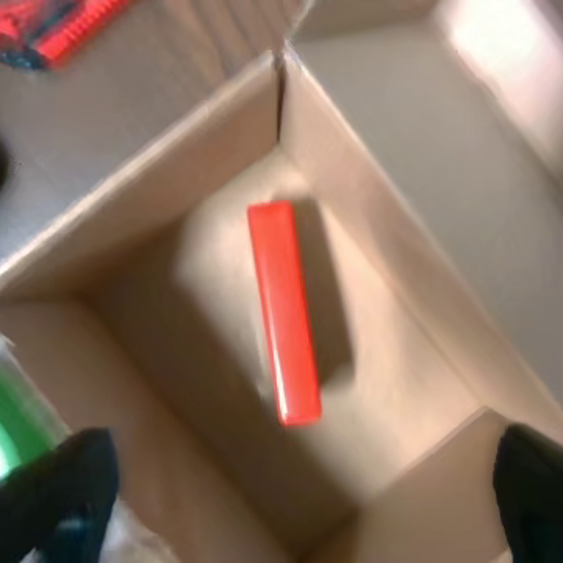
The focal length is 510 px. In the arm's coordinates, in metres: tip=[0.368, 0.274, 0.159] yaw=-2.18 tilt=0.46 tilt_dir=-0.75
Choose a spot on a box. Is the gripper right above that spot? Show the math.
Box: at (512, 305)
Spot straight below the gripper: (285, 364)
Offset right in the picture ≈ 0.080 m
Offset up in the picture ≈ 0.028 m
Picture right, in the arm's axes = (cos(yaw), sin(yaw)) = (cos(-2.18), sin(-2.18)) = (-0.572, -0.820)
Picture up, in the arm's axes = (-sin(yaw), cos(yaw)) = (0.820, -0.572)
Move = offset right × picture right + offset up × picture up = 0.080 × (-0.572, -0.820) + 0.028 × (0.820, -0.572) = (-0.023, -0.082) m
Target = tip + move = (0.368, 0.274) + (-0.023, -0.082) = (0.345, 0.192) m
Distance to move = √((-0.023)² + (-0.082)²) = 0.085 m
Lined up (within 0.02 m)? 0.085 ≥ 0.02, so no
